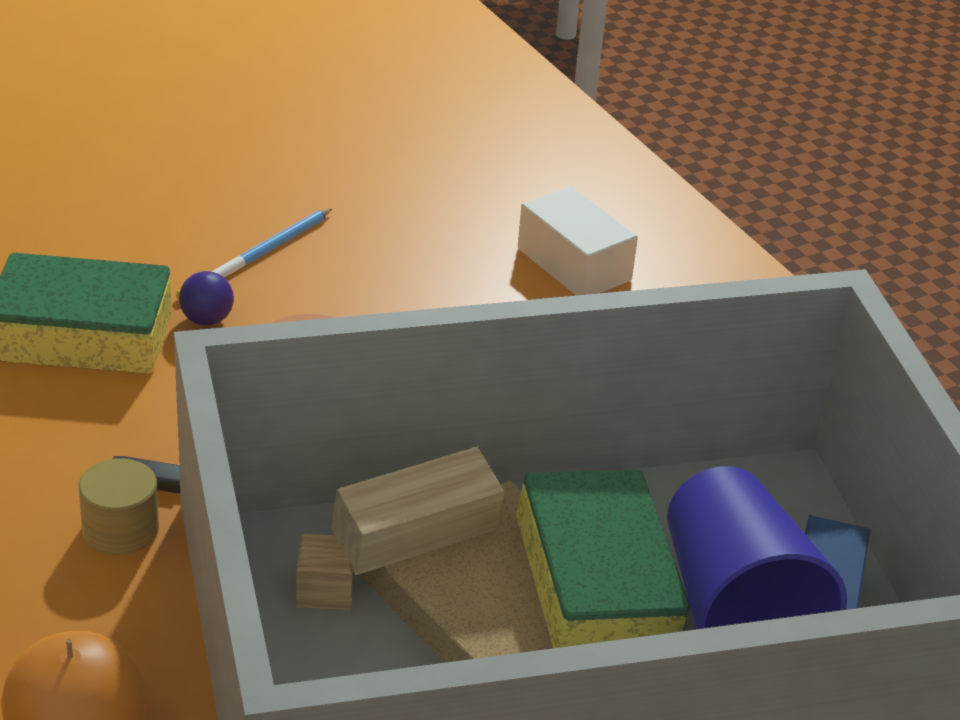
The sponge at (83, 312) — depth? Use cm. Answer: approximately 114.0 cm
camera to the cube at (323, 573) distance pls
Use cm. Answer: approximately 99.3 cm
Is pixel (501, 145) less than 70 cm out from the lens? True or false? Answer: false
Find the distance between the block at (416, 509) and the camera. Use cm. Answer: approximately 98.7 cm
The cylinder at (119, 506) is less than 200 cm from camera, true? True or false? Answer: true
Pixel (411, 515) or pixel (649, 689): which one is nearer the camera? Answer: pixel (649, 689)
